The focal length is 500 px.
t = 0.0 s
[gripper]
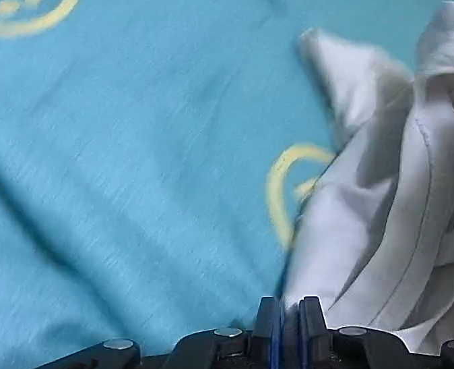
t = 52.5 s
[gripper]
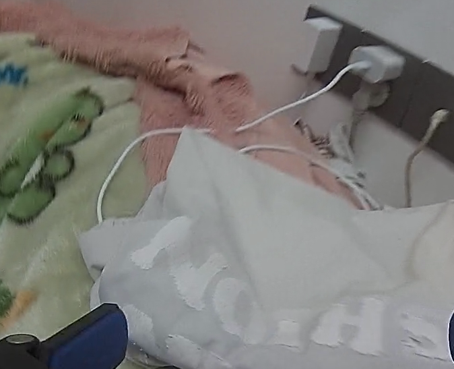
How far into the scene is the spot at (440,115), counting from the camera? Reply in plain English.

504 millimetres.

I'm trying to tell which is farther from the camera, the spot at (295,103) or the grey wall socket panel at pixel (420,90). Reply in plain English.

Looks like the spot at (295,103).

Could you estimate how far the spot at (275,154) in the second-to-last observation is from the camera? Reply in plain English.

Roughly 249 millimetres from the viewpoint.

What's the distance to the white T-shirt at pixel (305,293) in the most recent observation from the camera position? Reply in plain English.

Estimated at 290 millimetres.

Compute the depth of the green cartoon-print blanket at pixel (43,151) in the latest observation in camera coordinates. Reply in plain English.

It's roughly 496 millimetres from the lens.

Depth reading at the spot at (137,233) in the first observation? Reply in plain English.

Estimated at 179 millimetres.

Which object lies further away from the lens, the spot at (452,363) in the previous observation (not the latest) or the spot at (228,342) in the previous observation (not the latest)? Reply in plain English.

My answer is the spot at (228,342) in the previous observation (not the latest).

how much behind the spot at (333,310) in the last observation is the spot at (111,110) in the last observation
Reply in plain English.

Looks like 252 millimetres.

